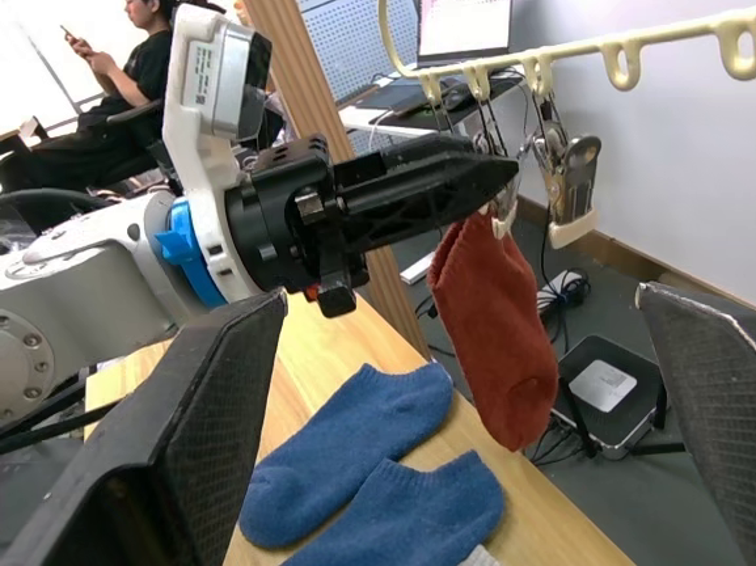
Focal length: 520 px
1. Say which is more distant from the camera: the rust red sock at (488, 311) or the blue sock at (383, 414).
The blue sock is deeper.
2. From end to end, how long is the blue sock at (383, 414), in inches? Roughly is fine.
Approximately 7 in.
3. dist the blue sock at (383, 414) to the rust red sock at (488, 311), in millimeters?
About 172 mm, straight-line.
